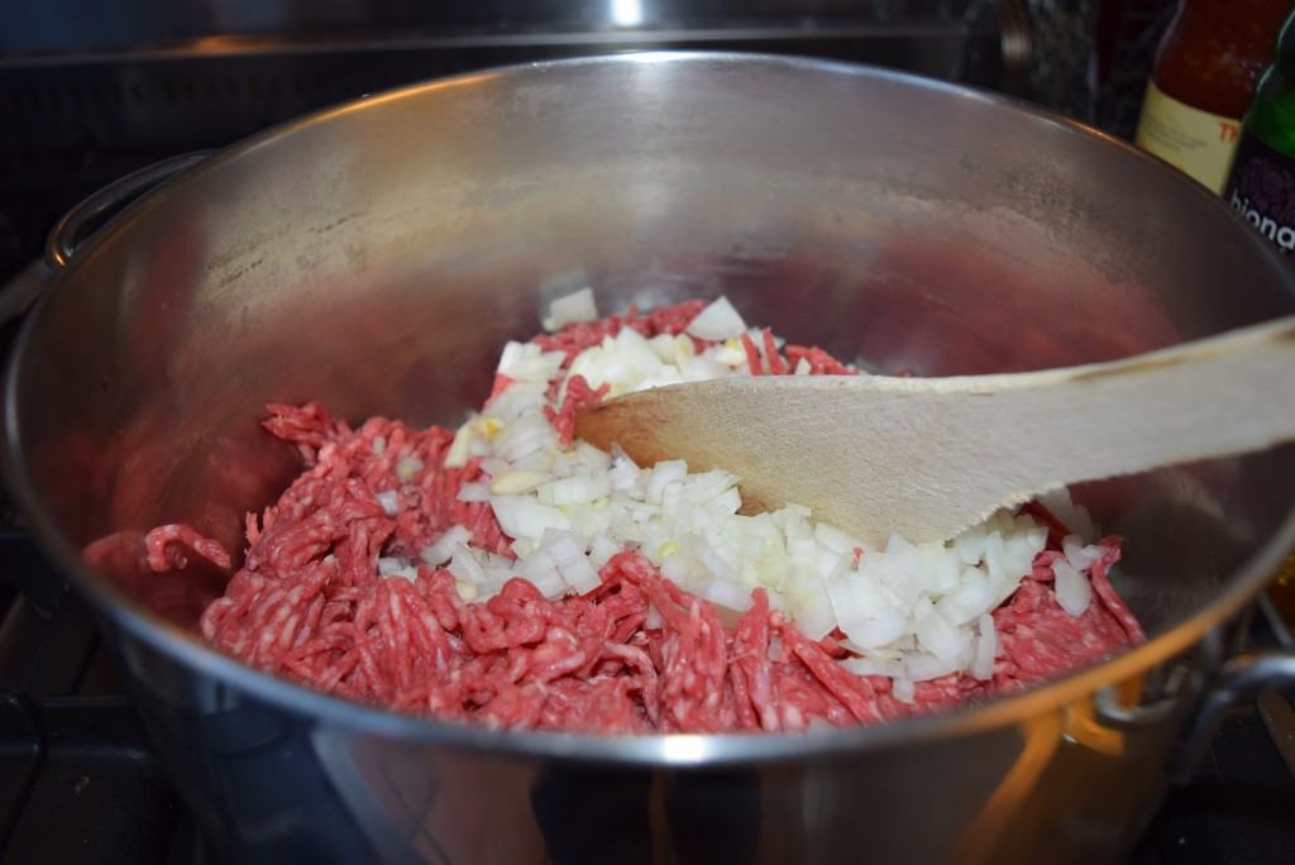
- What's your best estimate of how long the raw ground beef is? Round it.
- 0.21 meters or so.
